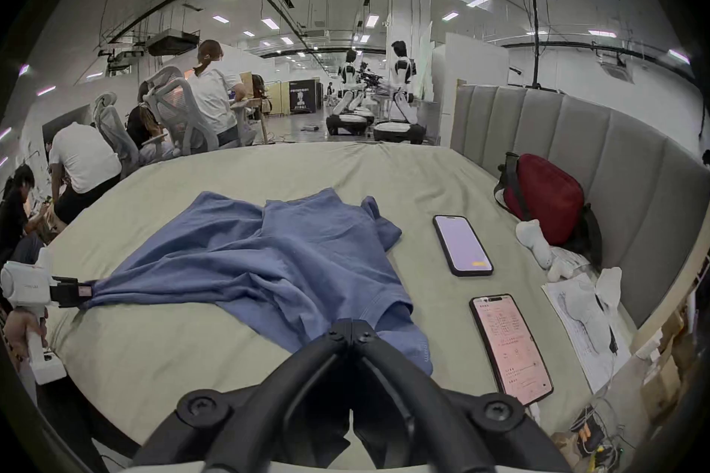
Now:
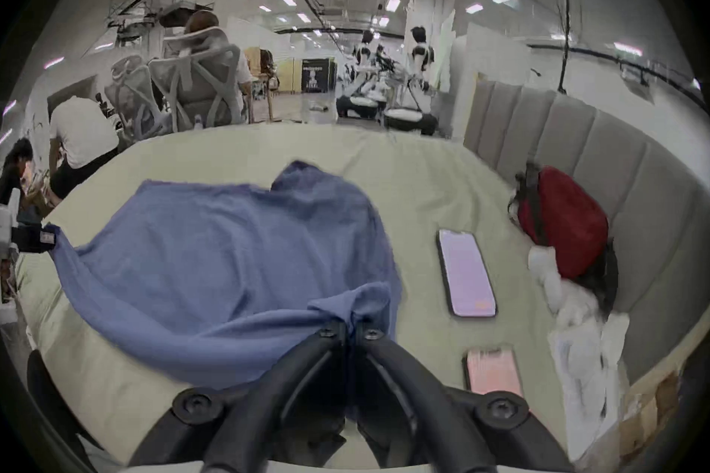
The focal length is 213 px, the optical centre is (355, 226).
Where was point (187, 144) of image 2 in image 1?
[194, 166]
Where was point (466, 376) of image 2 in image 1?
[475, 314]
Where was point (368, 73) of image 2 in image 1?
[354, 91]
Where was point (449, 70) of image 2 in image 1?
[431, 79]
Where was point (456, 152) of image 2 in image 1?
[444, 155]
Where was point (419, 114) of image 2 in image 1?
[407, 125]
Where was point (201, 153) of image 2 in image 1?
[211, 173]
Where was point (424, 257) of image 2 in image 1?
[425, 236]
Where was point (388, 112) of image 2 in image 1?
[377, 126]
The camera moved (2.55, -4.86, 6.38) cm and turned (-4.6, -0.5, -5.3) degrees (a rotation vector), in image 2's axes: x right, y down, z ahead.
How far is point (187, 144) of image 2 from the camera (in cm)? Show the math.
Same point in image 1: (194, 166)
Lens distortion: too large to triangulate
Depth by eye ~ 67.8 cm
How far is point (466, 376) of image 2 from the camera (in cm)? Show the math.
Same point in image 1: (475, 314)
Lens distortion: too large to triangulate
Depth by eye ~ 17.7 cm
